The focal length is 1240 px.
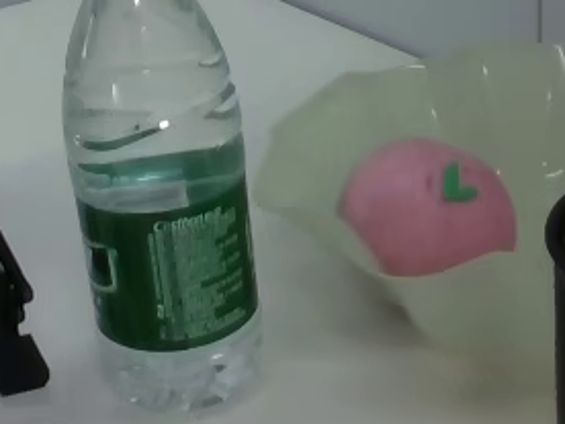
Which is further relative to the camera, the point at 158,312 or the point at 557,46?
the point at 557,46

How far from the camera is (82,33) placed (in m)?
0.393

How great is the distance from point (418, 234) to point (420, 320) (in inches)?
1.27

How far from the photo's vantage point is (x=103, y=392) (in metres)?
0.461

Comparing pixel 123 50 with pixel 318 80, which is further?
pixel 318 80

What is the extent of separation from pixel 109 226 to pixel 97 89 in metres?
0.047

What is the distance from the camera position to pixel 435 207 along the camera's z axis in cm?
46.0

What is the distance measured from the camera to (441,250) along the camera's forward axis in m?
0.458

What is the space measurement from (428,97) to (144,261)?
8.25 inches

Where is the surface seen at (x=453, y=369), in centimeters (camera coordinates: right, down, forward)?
(6.1, 5.6, 46.0)

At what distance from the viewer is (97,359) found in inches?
18.87

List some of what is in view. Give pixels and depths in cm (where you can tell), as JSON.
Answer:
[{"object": "pink peach", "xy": [428, 197], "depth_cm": 46.2}, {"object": "clear bottle", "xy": [164, 212]}]

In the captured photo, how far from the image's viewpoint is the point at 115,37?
0.387 m

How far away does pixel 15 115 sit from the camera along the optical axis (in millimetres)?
713

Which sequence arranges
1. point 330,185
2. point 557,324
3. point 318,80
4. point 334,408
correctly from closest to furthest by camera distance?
point 557,324, point 334,408, point 330,185, point 318,80

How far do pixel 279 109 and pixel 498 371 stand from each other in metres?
0.268

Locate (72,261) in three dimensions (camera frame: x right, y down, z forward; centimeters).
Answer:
(-9.4, 2.2, 55.1)

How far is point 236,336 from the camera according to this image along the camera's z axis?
434mm
